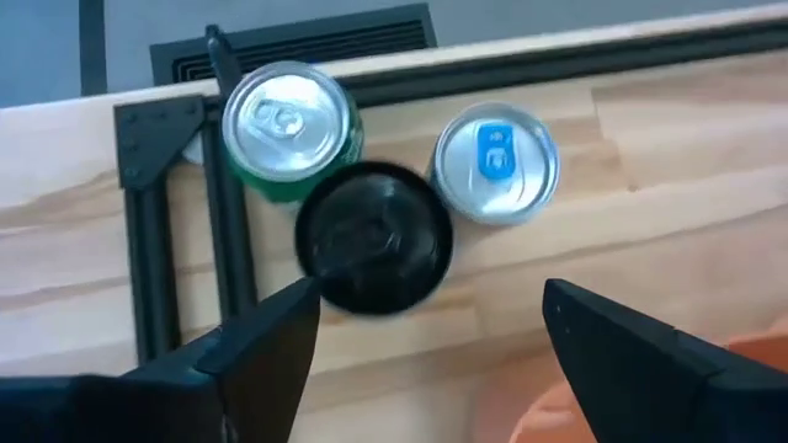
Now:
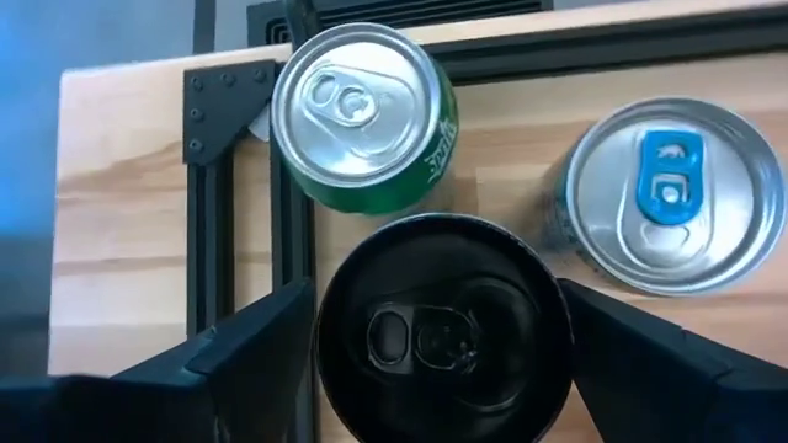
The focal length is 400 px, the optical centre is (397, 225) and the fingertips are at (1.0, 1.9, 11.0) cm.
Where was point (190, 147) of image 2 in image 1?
[126, 173]
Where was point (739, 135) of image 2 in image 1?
[530, 124]
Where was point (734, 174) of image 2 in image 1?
[531, 146]
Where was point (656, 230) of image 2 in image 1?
[492, 184]
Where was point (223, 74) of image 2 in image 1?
[154, 107]
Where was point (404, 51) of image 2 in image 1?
[320, 81]
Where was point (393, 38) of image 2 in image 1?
[311, 72]
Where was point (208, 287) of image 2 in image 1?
[155, 299]
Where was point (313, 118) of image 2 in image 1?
[257, 132]
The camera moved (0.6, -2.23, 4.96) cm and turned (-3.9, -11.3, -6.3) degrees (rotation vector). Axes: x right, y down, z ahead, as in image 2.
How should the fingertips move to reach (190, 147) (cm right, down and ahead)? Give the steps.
In image 1: (126, 173)
Lens distortion: small
Corrected for the turn = (126, 173) rotated by (3.9, 11.3, 6.3) degrees = (234, 129)
Shift in x = 234 - 190 = 44 px
Pixels from centre = 234 - 397 = -163 px
Depth = (focal length * move right - pixels from centre * move ahead) / shift = (400 * 0.6 - (-163) * 4.96) / 44 = (240 - (-808.48)) / 44 = 1048.48 / 44 = 23.8 cm
Right of the camera = (x - centre x) * depth / focal length = (190 - 397) * 23.8 / 400 = -12.3 cm
Down from the camera = (y - centre y) * depth / focal length = (147 - 225) * 23.8 / 400 = -4.6 cm
Offset = (right, down, depth) - fingertips = (-12.3, -4.6, 23.8) - (1.0, 1.9, 11.0) = (-13.3, -6.5, 12.8) cm
Is that point where the fingertips would close? no
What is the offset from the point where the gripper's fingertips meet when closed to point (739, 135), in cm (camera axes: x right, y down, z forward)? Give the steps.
In image 1: (530, 124)
Lens distortion: small
Corrected for the turn = (530, 124) rotated by (3.9, 11.3, 6.3) degrees = (642, 105)
Shift in x = 642 - 739 = -97 px
Pixels from centre = 642 - 397 = 245 px
Depth = (focal length * move right - pixels from centre * move ahead) / shift = (400 * 0.6 - 245 * 4.96) / (-97) = (240 - 1215.2) / (-97) = -975.2 / (-97) = 10.1 cm
Right of the camera ~ 8.8 cm
Down from the camera ~ -2.3 cm
Offset = (right, down, depth) - fingertips = (8.8, -2.3, 10.1) - (1.0, 1.9, 11.0) = (7.8, -4.2, -0.9) cm
Is that point where the fingertips would close? no
